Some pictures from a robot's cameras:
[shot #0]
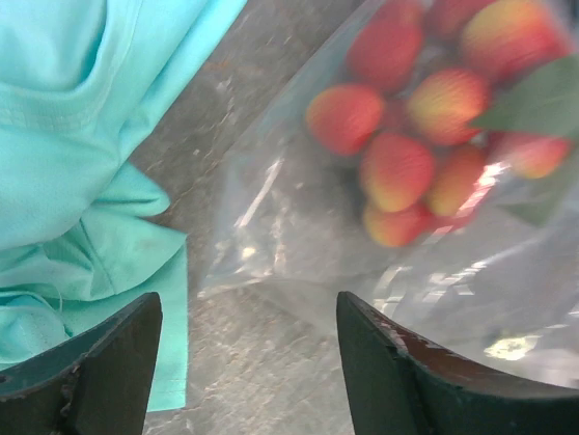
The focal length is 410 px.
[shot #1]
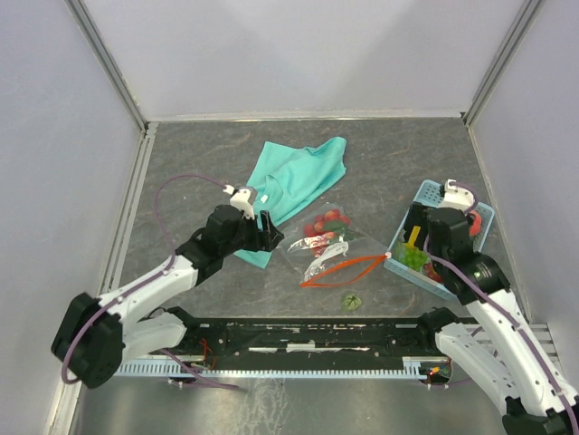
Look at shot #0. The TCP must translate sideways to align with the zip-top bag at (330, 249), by 4.9 centimetres right.
